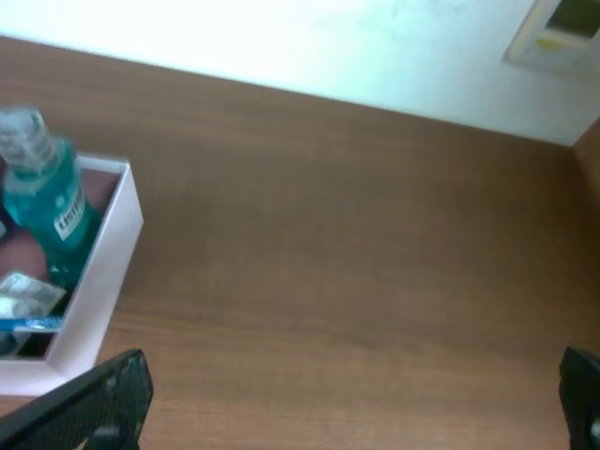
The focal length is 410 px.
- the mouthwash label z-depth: 334 millimeters
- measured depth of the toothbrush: 318 millimeters
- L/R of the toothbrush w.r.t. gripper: left
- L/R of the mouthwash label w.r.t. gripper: left
